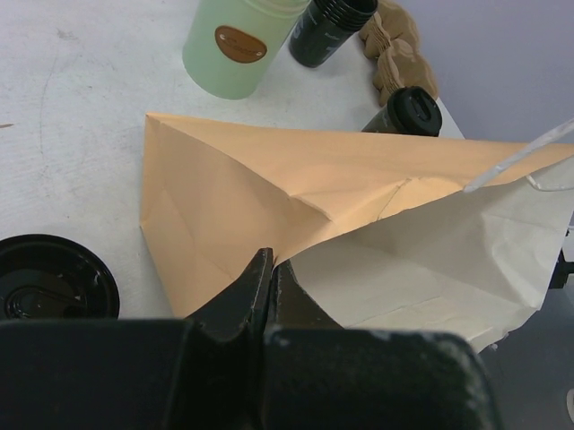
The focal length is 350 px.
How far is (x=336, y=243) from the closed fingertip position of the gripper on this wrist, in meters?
0.204

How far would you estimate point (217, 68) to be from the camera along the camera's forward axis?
411 mm

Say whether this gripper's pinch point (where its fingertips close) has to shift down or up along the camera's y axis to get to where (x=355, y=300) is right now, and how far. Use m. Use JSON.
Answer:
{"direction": "down", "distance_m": 0.046}

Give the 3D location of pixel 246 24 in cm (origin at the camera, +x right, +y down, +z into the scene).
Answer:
(-4.0, -19.8, 35.6)

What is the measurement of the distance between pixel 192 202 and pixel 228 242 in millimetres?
53

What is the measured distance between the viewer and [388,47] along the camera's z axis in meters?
0.572

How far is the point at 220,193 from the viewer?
0.195 metres

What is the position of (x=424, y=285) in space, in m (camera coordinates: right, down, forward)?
(0.110, 0.052, 0.277)

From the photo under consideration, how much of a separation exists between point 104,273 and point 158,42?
1.047ft

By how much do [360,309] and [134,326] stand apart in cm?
24.7

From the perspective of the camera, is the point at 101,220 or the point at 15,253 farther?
the point at 101,220

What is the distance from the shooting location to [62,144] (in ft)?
1.120

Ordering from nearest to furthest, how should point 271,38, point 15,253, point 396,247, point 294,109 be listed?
point 15,253 → point 396,247 → point 271,38 → point 294,109

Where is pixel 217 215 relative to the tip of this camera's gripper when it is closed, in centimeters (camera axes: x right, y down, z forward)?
(-3.3, -1.9, 5.1)

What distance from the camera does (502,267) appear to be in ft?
0.811

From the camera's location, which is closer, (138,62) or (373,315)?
(373,315)

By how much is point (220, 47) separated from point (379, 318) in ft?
1.063

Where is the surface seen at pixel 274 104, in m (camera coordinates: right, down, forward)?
(-0.014, -0.161, 0.494)

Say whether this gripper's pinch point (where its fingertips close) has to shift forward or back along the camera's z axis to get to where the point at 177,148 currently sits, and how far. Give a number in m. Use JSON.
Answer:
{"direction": "forward", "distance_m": 0.094}

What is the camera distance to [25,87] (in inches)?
13.51

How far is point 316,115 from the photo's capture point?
52.5cm

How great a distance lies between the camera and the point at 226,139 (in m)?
0.212

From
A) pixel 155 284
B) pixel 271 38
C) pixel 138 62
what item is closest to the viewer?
pixel 155 284

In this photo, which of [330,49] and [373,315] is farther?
[330,49]

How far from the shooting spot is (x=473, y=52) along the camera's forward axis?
0.693 metres

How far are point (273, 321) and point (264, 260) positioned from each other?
5.2 cm

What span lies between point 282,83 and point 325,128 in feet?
0.294
